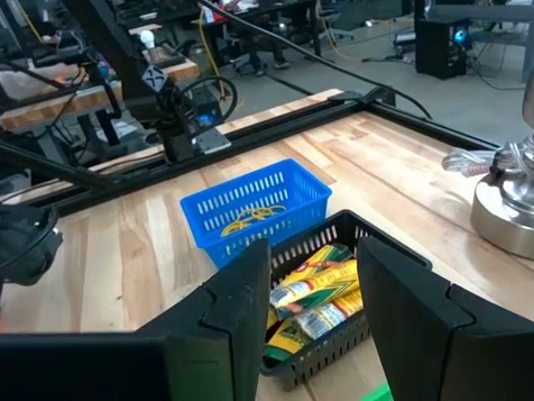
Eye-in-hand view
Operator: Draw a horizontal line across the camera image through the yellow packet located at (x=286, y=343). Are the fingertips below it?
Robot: No.
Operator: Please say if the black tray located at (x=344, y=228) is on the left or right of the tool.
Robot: Hmm, right.
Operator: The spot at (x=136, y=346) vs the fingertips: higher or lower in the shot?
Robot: The spot at (x=136, y=346) is lower in the shot.
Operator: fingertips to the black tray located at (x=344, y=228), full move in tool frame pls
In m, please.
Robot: It's 0.048 meters to the right, 0.103 meters down and 0.237 meters forward in the gripper's frame.
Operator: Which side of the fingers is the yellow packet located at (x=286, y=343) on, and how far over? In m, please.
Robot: It's 0.010 meters to the left.
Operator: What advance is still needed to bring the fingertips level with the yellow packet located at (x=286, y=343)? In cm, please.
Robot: Around 13.6 centimeters to go.
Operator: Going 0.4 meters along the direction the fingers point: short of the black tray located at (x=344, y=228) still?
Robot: no
